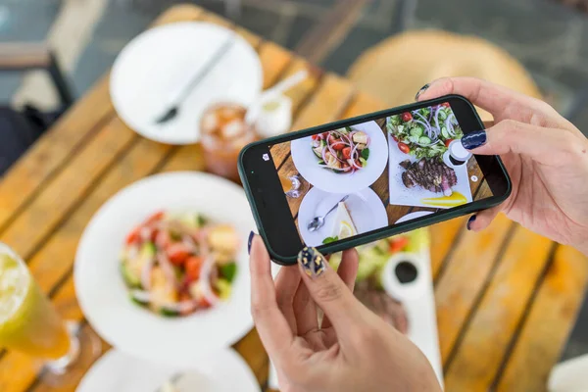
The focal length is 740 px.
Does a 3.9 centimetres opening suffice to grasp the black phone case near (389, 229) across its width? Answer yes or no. no
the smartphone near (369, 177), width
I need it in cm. It's about 7.1 centimetres across.
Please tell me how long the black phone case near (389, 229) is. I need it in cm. Around 14.6 centimetres long.
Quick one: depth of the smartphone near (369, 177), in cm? The depth is 42.8 centimetres.
